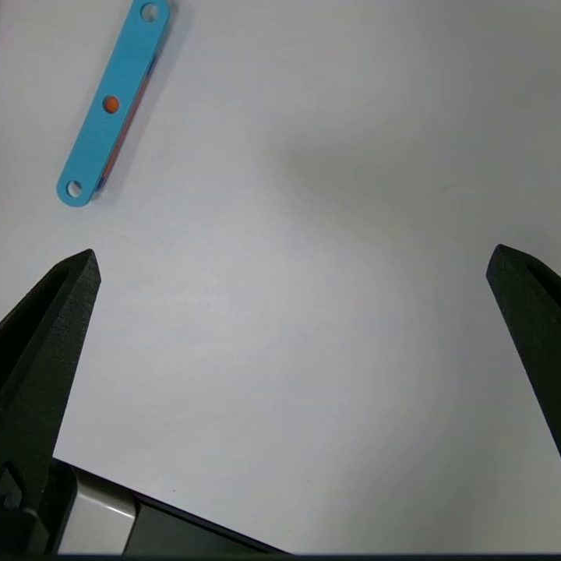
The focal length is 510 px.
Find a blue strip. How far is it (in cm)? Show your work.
Position in the image: (142, 36)
Opposite edges: (96, 94), (131, 108)
Span in pixels = sqrt((131 - 96)^2 + (108 - 94)^2) = 38 px
Physical span: about 2.0 cm
Distance from the camera = focal length * physical span / span in pixels = 510 * 2.0 / 38 = 26.8 cm
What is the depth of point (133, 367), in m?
0.313
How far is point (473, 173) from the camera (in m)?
0.268
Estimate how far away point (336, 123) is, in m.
0.271
